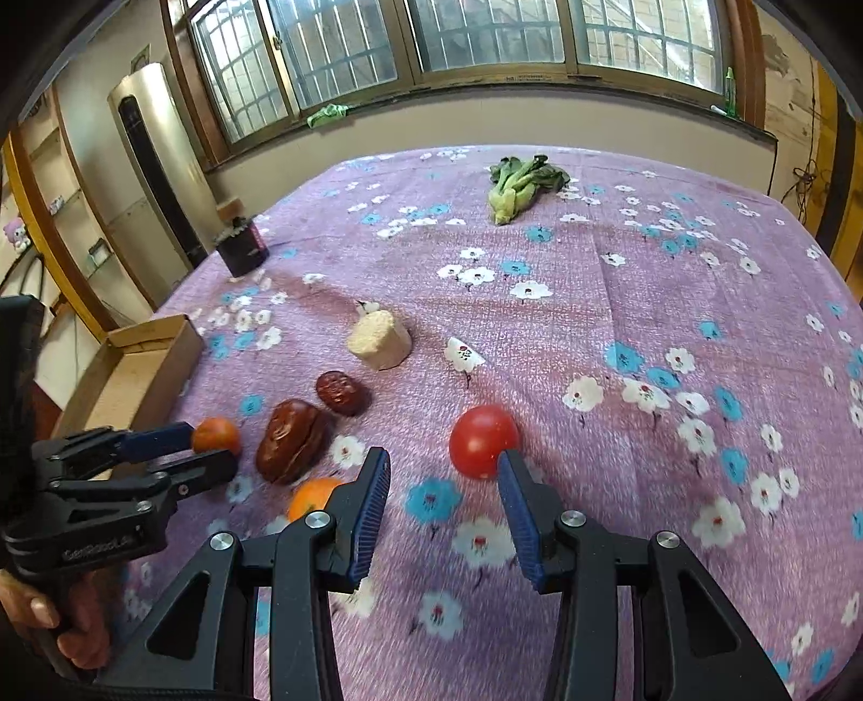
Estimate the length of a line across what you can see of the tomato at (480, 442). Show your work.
Physical size ≈ 3.3 cm
Edge pixels: (456, 469), (509, 411)
Size in pixels = √((509 - 456)² + (469 - 411)²) = 79 px
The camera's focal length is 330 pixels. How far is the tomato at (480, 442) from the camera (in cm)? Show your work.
Depth = focal length · physical size / size in pixels = 330 · 3.3 / 79 = 13.8 cm
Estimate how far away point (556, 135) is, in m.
0.881
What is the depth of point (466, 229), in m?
0.291
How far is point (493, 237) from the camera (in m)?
0.271
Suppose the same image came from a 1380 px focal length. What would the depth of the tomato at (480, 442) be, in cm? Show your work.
Depth = focal length · physical size / size in pixels = 1380 · 3.3 / 79 = 57.6 cm
